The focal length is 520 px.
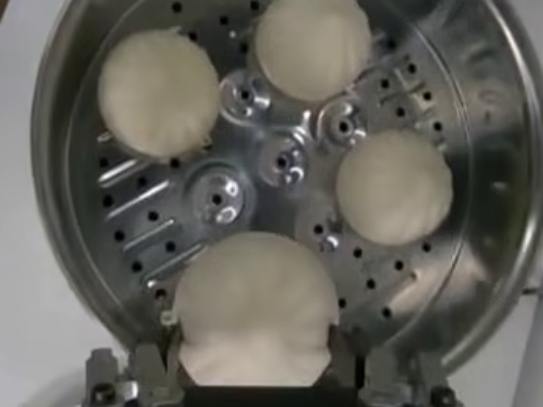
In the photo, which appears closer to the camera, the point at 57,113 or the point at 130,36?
the point at 57,113

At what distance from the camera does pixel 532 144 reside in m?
0.32

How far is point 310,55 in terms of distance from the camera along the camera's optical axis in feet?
1.07

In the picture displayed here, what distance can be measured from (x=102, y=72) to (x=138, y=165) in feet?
0.20

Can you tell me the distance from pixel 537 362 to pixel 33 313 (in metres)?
0.49

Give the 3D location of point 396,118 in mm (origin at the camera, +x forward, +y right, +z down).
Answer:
(381, 88, -61)

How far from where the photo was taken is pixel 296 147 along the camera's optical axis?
36.0cm

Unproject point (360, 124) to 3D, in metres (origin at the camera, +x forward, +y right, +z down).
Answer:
(0.373, 0.062, -0.055)

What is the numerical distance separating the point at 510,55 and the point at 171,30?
213 mm

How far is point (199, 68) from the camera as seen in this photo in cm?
31.0

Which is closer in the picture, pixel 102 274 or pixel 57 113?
pixel 57 113

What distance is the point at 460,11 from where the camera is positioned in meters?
0.34

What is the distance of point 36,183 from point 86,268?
5.2cm

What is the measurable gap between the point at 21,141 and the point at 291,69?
0.27 m

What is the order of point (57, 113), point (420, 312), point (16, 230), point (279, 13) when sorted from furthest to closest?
point (16, 230)
point (420, 312)
point (279, 13)
point (57, 113)

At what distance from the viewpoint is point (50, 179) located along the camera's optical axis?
0.839 ft

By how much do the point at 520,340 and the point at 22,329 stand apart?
1.596 feet

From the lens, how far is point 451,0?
344mm

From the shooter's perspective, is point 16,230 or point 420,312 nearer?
point 420,312

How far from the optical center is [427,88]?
385 mm

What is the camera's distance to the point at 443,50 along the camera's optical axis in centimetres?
37.4

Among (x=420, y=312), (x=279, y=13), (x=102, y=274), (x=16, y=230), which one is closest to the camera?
(x=102, y=274)

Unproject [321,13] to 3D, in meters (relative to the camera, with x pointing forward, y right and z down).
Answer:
(0.323, 0.030, -0.116)
